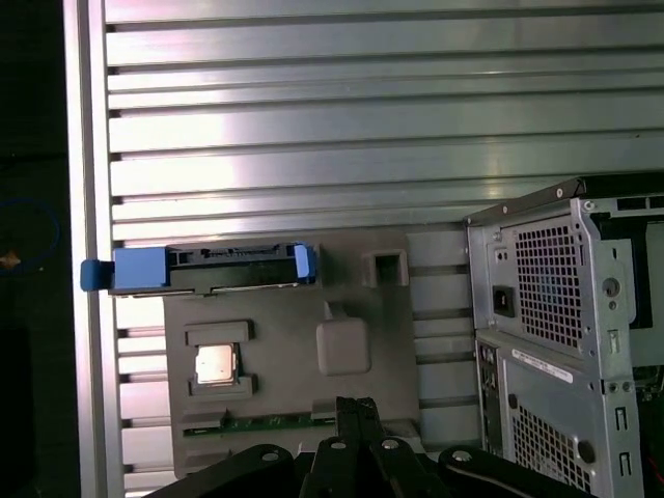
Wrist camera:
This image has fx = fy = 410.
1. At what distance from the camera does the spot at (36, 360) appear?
Around 113.8 cm.
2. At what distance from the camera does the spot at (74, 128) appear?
Around 36.6 cm.
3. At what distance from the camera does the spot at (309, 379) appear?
Around 36.0 cm.
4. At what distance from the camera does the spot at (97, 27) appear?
Around 37.0 cm.
